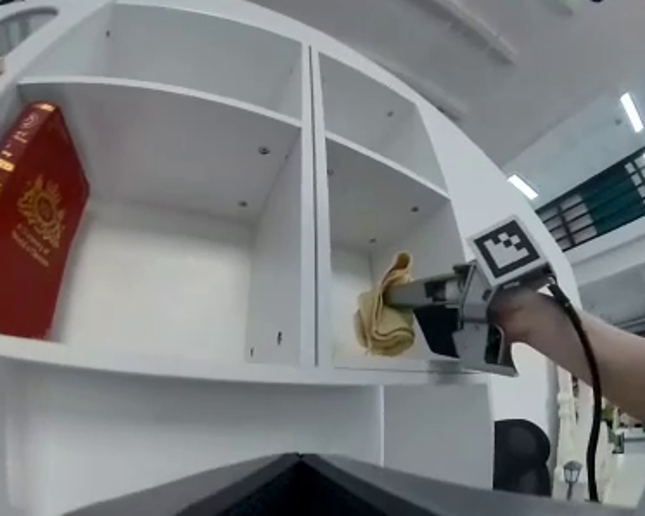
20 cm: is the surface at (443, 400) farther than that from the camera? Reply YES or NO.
YES
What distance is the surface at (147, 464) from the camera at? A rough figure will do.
About 27 cm
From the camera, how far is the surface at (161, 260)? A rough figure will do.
About 41 cm
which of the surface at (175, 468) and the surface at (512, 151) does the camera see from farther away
The surface at (512, 151)
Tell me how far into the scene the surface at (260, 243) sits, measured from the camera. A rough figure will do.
About 44 cm
